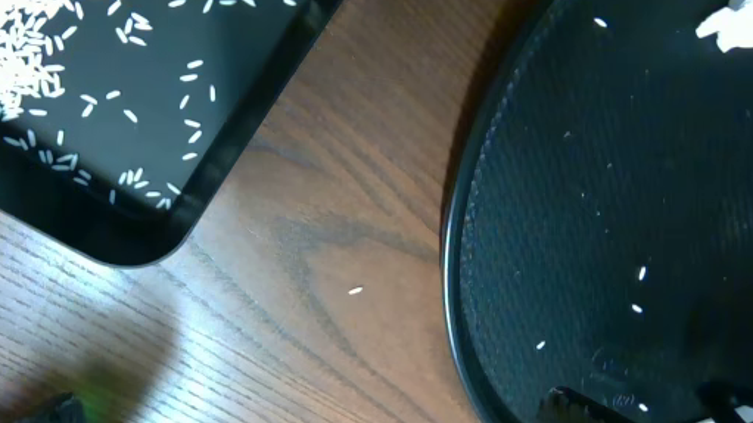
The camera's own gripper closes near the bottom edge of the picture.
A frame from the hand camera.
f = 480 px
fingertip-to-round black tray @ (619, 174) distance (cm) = 22
